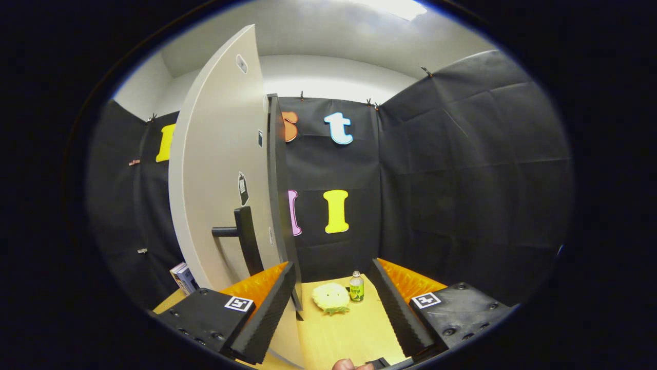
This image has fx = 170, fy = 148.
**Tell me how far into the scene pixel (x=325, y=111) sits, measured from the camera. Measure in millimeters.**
1095 mm

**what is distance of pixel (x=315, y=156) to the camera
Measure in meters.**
1.068 m

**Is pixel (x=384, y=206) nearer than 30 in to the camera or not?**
nope

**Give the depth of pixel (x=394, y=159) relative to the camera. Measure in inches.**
42.5 in

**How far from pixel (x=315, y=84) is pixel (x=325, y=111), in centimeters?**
34.9 cm

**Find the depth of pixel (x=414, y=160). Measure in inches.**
35.6 in

